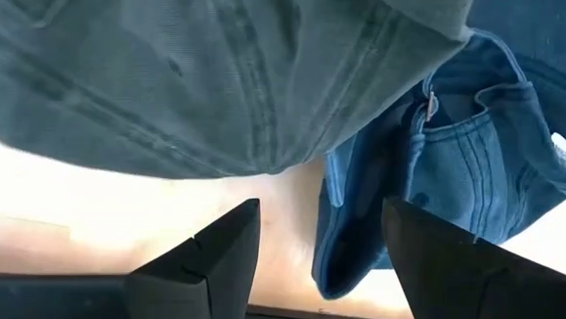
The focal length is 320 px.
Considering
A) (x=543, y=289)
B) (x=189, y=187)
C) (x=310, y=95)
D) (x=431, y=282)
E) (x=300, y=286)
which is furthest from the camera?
(x=300, y=286)

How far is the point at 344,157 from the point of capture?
141 mm

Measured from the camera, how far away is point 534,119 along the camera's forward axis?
158mm

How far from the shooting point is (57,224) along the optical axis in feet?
0.571

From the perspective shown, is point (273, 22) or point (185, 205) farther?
point (185, 205)

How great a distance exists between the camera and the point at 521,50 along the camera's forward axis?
0.164m

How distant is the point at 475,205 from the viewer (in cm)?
17.8

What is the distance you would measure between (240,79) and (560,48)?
0.554 ft

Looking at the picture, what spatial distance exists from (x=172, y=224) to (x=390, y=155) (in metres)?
0.128

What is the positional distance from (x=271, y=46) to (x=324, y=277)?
0.356ft

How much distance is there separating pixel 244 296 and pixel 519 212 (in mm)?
179

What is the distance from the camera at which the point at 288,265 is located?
0.690ft

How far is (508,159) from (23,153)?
25.6cm

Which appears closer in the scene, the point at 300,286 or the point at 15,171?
the point at 15,171

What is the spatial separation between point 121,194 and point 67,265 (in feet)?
0.181

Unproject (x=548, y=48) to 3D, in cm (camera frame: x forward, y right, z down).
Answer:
(16.3, 14.2, -5.9)

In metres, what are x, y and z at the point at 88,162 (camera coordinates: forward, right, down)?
(0.151, -0.093, 0.002)

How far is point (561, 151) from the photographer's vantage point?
0.164m

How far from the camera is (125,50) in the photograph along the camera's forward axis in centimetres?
14.2

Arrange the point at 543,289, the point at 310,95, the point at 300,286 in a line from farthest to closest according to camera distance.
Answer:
the point at 300,286 → the point at 310,95 → the point at 543,289

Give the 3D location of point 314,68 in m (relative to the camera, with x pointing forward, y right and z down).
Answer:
(0.124, 0.012, -0.036)

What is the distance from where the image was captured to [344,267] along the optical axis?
0.152m

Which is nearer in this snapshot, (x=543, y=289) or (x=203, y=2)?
(x=543, y=289)
